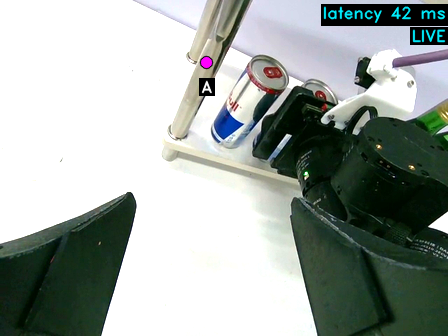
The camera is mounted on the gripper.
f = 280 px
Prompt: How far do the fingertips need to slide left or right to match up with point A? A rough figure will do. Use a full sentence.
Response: Relative to the jaws, the side-to-side position of point A is 12 millimetres left.

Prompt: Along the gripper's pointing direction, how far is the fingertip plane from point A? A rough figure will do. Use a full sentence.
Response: Moving straight along its axis, the tool tip reaches the level of point A after 166 millimetres.

